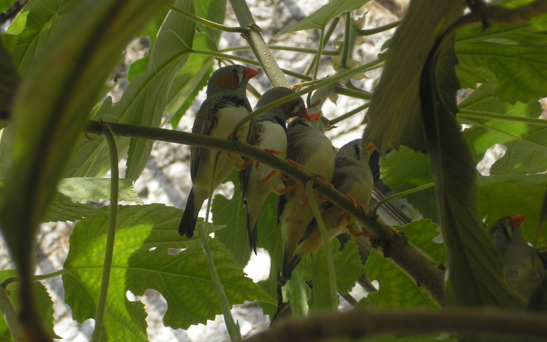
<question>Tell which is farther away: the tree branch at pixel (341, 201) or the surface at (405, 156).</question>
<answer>the surface at (405, 156)</answer>
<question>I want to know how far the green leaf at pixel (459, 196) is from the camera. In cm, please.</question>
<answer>approx. 30.9 centimeters</answer>
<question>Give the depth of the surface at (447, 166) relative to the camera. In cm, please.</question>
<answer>approx. 31.0 centimeters</answer>
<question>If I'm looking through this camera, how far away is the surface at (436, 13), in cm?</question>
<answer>approx. 28.8 centimeters</answer>
